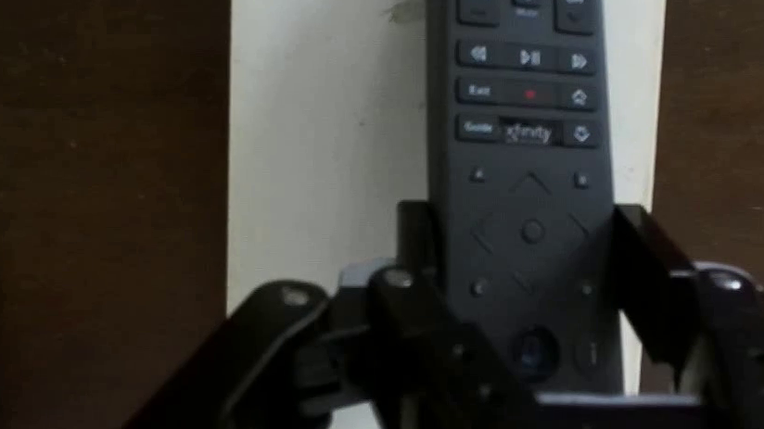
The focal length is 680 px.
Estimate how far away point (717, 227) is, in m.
0.216
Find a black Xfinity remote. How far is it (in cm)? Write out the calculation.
Pixel: (523, 152)
Endpoints: (427, 156), (609, 146)
Size in pixels = sqrt((609 - 427)^2 + (156 - 146)^2) = 182 px
Physical size: about 4.5 cm
Distance from the camera = focal length * physical size / size in pixels = 680 * 4.5 / 182 = 16.8 cm
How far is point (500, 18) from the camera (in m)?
0.166
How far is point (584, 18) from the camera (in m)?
0.171
